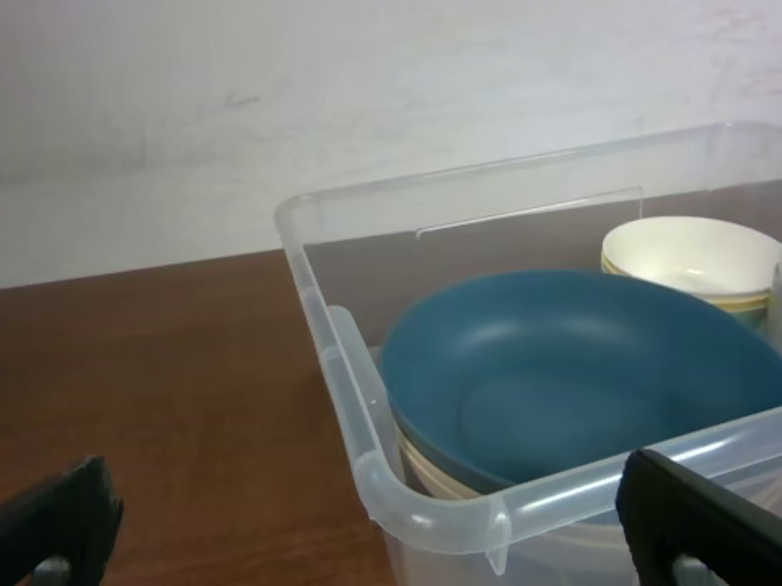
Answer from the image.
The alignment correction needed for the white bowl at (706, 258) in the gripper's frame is 0.258 m to the right and 0.082 m down.
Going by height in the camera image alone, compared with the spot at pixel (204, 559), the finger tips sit higher.
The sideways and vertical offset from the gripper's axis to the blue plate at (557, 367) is 0.119 m to the right and 0.121 m down.
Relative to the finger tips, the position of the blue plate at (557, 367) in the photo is higher.
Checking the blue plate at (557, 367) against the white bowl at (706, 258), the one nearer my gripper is the blue plate.
